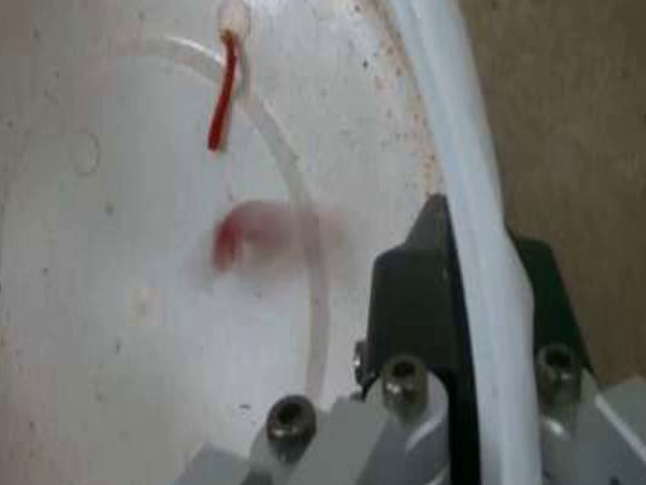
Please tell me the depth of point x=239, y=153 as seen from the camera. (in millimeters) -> 185 millimetres
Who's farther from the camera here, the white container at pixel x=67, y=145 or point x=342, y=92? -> The white container at pixel x=67, y=145
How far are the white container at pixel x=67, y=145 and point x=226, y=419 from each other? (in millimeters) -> 83 millimetres
